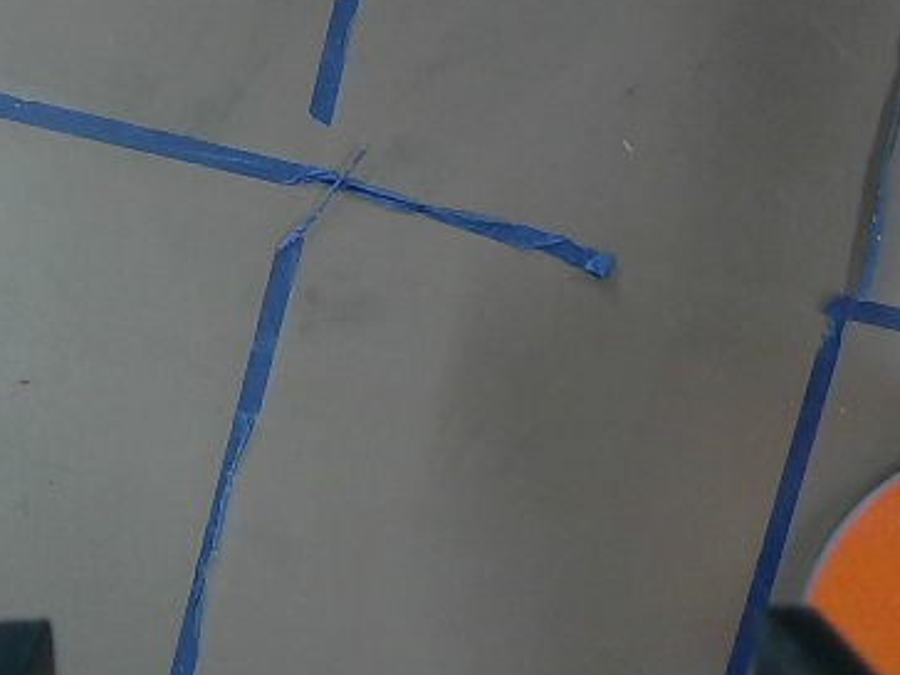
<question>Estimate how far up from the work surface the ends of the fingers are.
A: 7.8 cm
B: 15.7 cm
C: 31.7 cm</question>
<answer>C</answer>
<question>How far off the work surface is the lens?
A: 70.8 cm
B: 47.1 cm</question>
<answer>B</answer>
